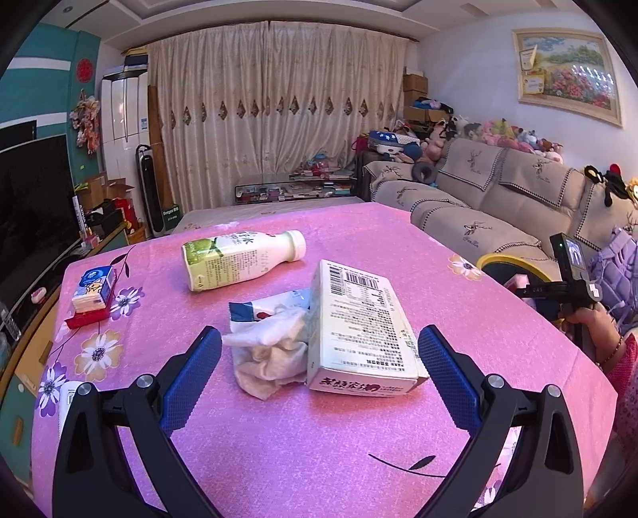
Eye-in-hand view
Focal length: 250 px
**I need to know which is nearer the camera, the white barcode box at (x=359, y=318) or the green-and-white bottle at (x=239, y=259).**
The white barcode box.

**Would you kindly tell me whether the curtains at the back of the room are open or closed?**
They are closed.

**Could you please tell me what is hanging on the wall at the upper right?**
It is a framed painting of a landscape with flowers.

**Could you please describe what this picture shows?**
A two-jawed gripper is held over a table with a pink floral cover that has a bottle, boxes and a crumpled white item on it, in a living room with a sofa, curtains and a television.

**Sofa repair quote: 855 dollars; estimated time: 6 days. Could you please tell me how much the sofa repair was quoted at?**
The sofa repair was quoted at 855 dollars.

